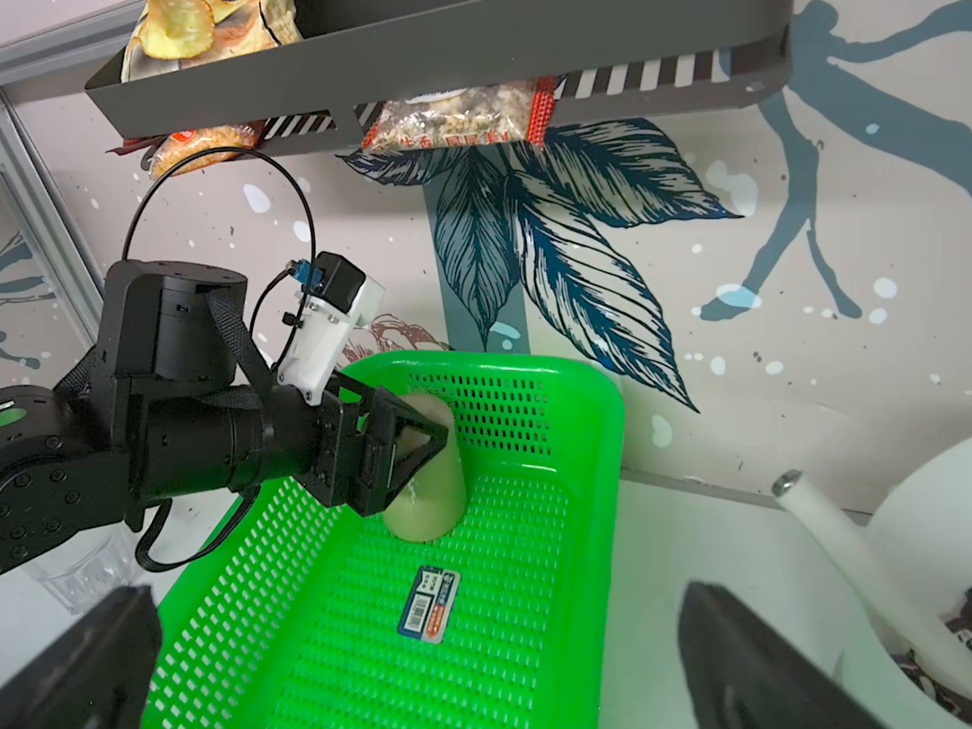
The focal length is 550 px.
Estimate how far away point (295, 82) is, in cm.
28.4
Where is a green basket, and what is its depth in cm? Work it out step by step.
Position in the image: (293, 699)
Edges: (198, 562), (606, 598)
Size in the image = √((606 - 198)² + (598 - 562)²) = 410 px
Actual size ≈ 25.8 cm
Depth = focal length · actual size / size in the image = 550 · 25.8 / 410 = 34.6 cm
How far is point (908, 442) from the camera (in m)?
0.41
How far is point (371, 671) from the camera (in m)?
0.38
